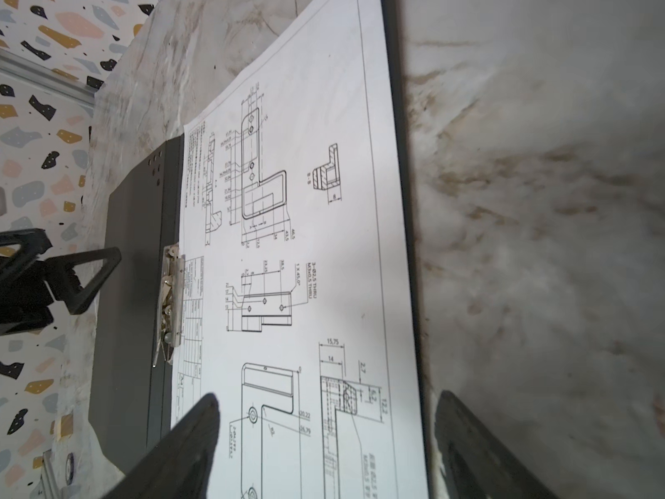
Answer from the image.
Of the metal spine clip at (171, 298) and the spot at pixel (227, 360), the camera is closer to the spot at pixel (227, 360).
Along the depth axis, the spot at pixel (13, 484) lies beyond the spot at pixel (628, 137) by 18 in.
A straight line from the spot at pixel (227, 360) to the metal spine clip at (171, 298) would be 4 in long.
